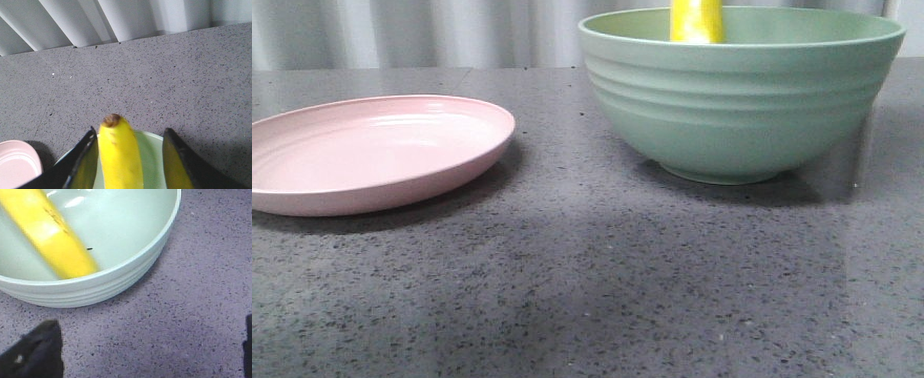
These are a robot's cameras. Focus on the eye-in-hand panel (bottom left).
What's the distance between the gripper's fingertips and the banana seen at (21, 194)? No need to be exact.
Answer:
23 cm.
